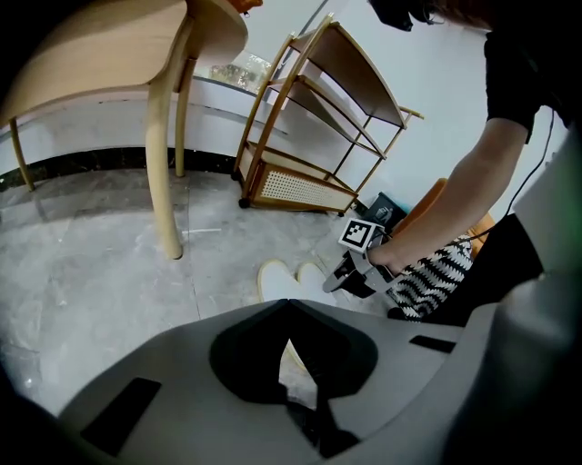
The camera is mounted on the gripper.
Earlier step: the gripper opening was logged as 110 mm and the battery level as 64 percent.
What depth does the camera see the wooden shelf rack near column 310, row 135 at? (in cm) 67.2
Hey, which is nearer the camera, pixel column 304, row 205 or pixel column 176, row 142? pixel column 176, row 142
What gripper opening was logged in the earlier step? The gripper opening was logged as 110 mm.
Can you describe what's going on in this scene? A wide-angle view shows a room with a light wooden table on the left and a wooden shelf cart on wheels against a pale wall. On the right, a person's arm reaches down holding a device with a black-and-white square marker on it. A pair of white slippers sits on the grey floor, and dark gripper jaws are visible at the bottom.
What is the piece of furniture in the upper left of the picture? A light wooden table
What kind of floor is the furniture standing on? A shiny grey tiled floor
